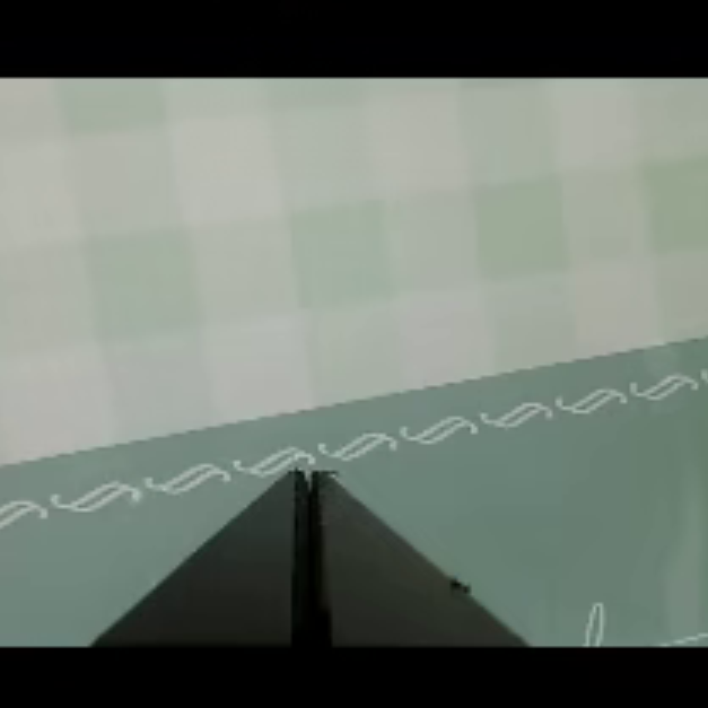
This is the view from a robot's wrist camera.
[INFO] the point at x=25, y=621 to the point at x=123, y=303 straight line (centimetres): 12.7
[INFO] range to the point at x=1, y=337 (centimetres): 29.7
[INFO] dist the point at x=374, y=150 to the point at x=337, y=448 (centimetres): 12.0
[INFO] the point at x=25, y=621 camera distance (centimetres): 30.1
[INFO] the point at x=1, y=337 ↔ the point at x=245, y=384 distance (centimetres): 9.3
